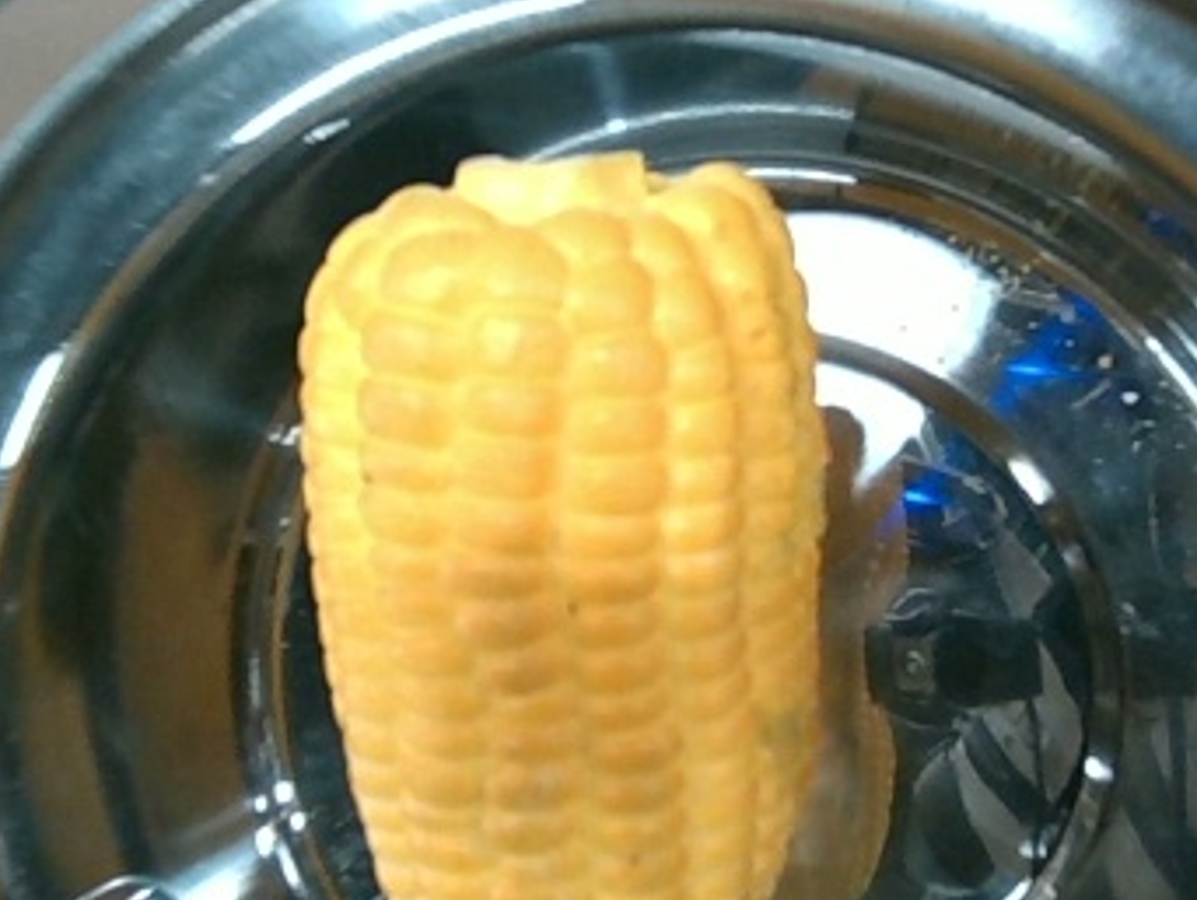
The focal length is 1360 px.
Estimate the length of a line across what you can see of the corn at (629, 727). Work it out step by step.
Real size ≈ 4.5 cm
Edge pixels: (343, 743), (815, 717)
Size in the image = √((815 - 343)² + (743 - 717)²) = 473 px
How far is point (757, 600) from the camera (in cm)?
12.1
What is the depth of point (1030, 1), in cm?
15.0
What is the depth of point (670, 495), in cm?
11.4
